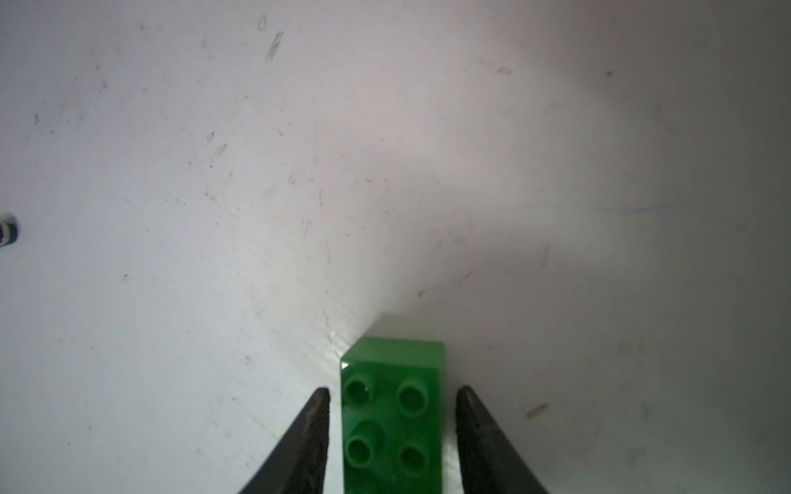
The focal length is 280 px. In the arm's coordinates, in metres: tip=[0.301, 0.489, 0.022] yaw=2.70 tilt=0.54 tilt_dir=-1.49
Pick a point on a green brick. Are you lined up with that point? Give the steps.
Green brick: at (391, 371)
Where the gripper would land: (395, 402)
Offset right in the picture ≈ 0.003 m
Offset up in the picture ≈ 0.016 m
Picture right, in the arm's axes = (cos(yaw), sin(yaw)) = (cos(2.70), sin(2.70)) = (-0.904, 0.427)
Picture up, in the arm's axes = (-sin(yaw), cos(yaw)) = (-0.427, -0.904)
Move = offset right * picture right + offset up * picture up = 0.003 * (-0.904, 0.427) + 0.016 * (-0.427, -0.904) = (-0.010, -0.013) m
Goal = tip + move = (0.301, 0.489) + (-0.010, -0.013) = (0.291, 0.476) m
Distance to move = sqrt((-0.010)^2 + (-0.013)^2) = 0.016 m
Lined up (within 0.02 m)? 0.016 < 0.02, so yes
